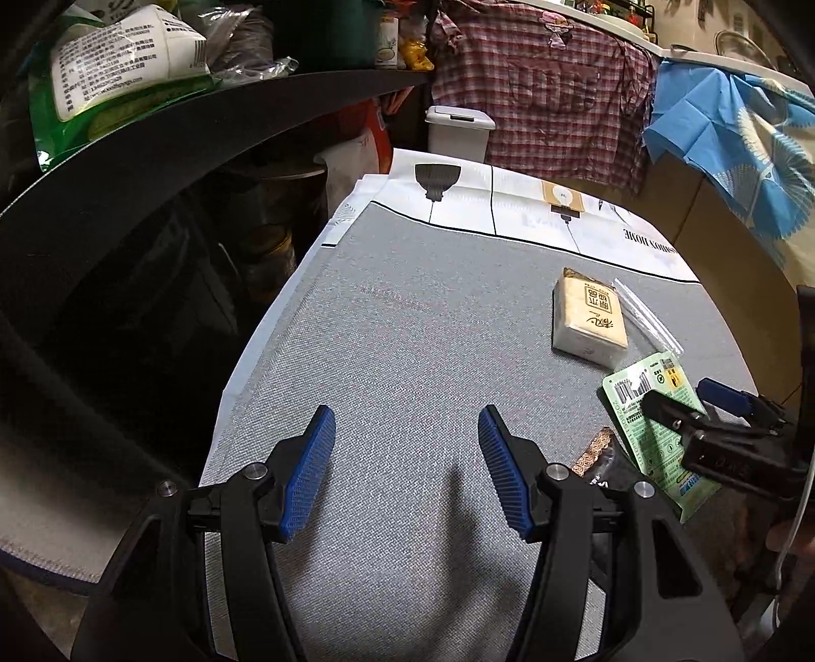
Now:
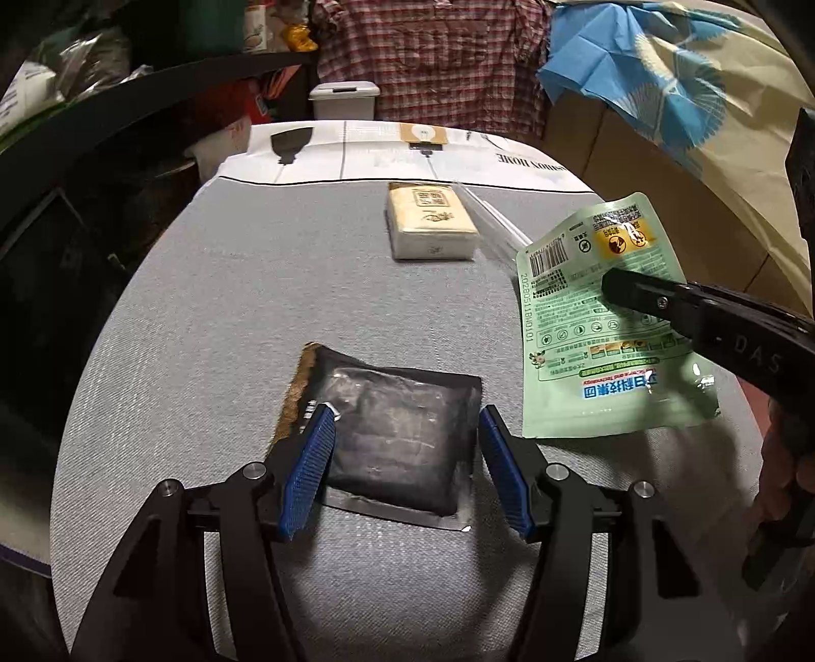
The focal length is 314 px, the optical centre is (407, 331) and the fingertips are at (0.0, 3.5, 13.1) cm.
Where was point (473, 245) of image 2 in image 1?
[620, 357]
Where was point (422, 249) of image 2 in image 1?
[578, 347]
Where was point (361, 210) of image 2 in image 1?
[523, 278]
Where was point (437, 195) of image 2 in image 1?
[604, 297]
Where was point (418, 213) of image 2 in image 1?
[585, 312]
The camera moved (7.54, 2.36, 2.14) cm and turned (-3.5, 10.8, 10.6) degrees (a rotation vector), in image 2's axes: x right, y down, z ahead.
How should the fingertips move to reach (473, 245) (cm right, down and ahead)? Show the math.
In image 1: (620, 357)
Lens distortion: too large to triangulate
Estimated depth ~ 19.8 cm
Right of the camera ~ 4.3 cm
Down from the camera ~ -5.6 cm
Offset = (right, down, depth) - fingertips = (4.3, -5.6, 19.8) - (0.0, 3.5, 13.1) = (4.3, -9.1, 6.7) cm
Between the fingers? no
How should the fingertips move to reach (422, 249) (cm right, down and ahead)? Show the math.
In image 1: (578, 347)
Lens distortion: too large to triangulate
Estimated depth ~ 19.5 cm
Right of the camera = (x - centre x) * depth / focal length = (422 - 407) * 19.5 / 314 = 0.9 cm
Down from the camera = (y - centre y) * depth / focal length = (249 - 331) * 19.5 / 314 = -5.1 cm
Offset = (right, down, depth) - fingertips = (0.9, -5.1, 19.5) - (0.0, 3.5, 13.1) = (0.9, -8.6, 6.4) cm
Between the fingers? no
